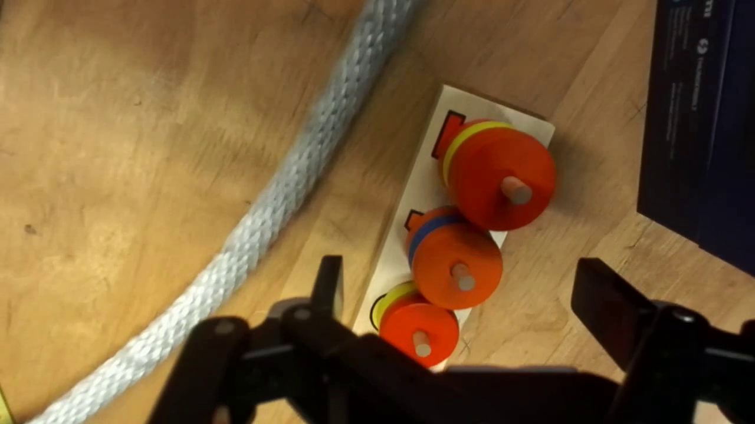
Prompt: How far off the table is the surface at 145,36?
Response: 0.0 cm

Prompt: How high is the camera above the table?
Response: 19.9 cm

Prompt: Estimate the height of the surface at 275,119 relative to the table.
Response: 0.0 cm

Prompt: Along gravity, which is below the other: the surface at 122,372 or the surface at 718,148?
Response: the surface at 122,372

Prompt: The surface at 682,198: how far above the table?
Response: 3.0 cm

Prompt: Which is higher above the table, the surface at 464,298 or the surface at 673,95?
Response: the surface at 464,298

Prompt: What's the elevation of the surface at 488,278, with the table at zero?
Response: 4.3 cm

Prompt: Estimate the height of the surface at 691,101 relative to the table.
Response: 2.8 cm

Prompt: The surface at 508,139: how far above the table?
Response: 4.7 cm

